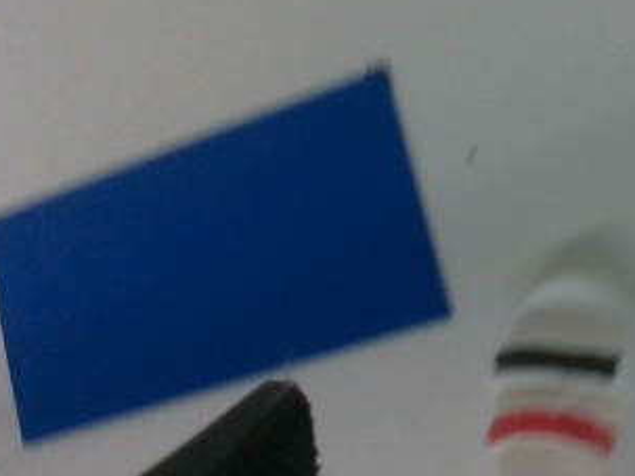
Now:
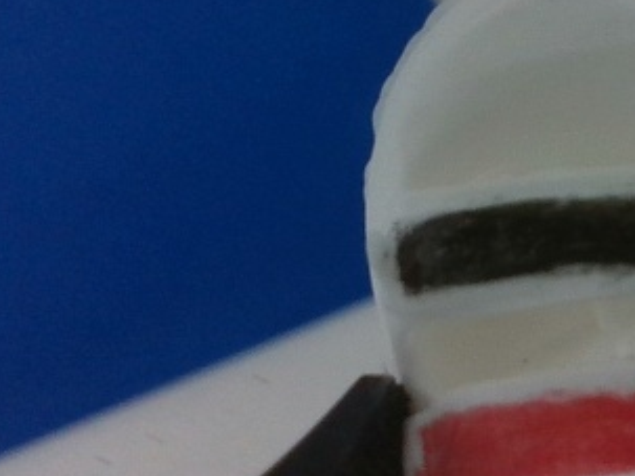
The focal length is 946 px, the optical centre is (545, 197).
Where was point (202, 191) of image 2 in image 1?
[307, 257]
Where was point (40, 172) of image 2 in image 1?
[234, 235]
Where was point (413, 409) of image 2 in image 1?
on the gripper
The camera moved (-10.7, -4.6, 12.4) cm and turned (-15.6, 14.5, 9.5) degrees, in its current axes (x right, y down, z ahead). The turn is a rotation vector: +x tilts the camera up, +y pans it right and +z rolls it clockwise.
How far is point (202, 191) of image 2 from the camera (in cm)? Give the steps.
Match in image 1: (307, 257)
Lens distortion: small
Corrected for the turn = (307, 257) rotated by (15.6, -14.5, -9.5) degrees = (15, 54)
Disparity in x = 15 − 202 = -187 px
Pixels from centre = 15 − 545 = -530 px
Depth = (focal length × move right − pixels from centre × move ahead) ÷ disparity = (946 × (-10.7) − (-530) × 12.4) ÷ (-187) = (-10122.2 − (-6572)) ÷ (-187) = -3550.2 ÷ (-187) = 19.0 cm
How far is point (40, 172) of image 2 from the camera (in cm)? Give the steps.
Match in image 1: (234, 235)
Lens distortion: small
Corrected for the turn = (234, 235) rotated by (15.6, -14.5, -9.5) degrees = (-83, 43)
Disparity in y = 43 − 172 = -129 px
Pixels from centre = 43 − 197 = -154 px
Depth = (focal length × move down − pixels from centre × move ahead) ÷ disparity = (946 × (-4.6) − (-154) × 12.4) ÷ (-129) = (-4351.6 − (-1909.6)) ÷ (-129) = -2442 ÷ (-129) = 18.9 cm
